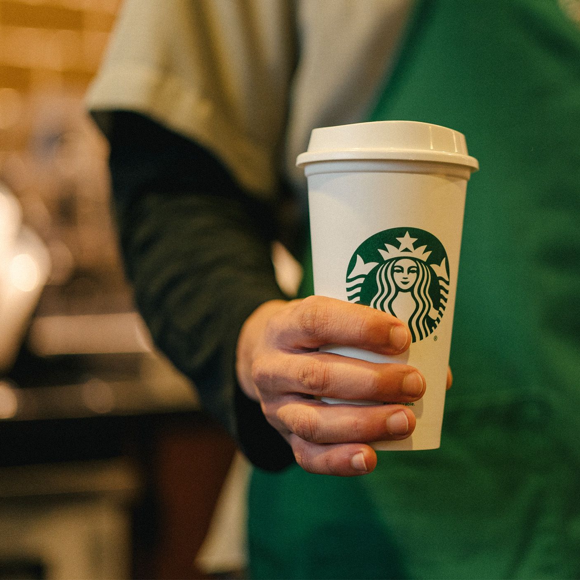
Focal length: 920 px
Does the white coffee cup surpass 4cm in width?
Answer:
Yes.
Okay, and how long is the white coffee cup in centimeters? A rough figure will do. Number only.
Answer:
17
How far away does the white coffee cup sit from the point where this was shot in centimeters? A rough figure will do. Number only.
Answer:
46
